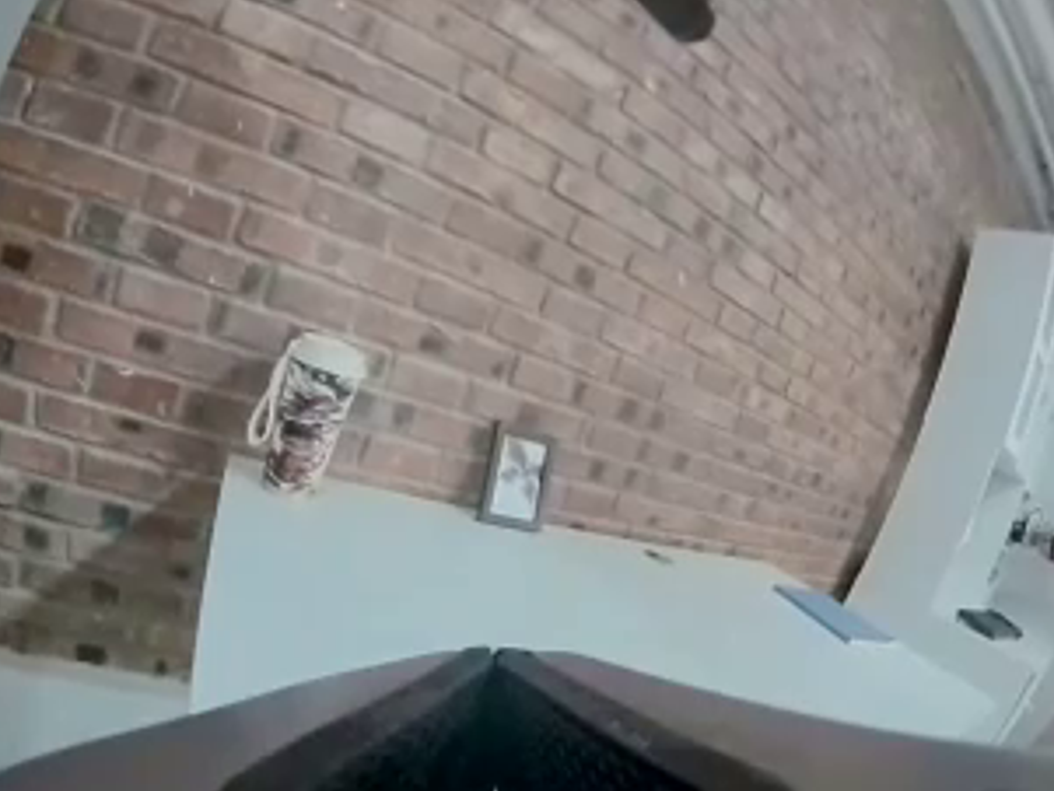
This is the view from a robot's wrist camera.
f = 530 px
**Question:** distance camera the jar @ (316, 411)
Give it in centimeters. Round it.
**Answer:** 56 cm

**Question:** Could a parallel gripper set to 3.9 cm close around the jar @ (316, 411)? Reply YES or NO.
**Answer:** NO

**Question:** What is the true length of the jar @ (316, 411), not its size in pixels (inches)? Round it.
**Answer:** 7 in

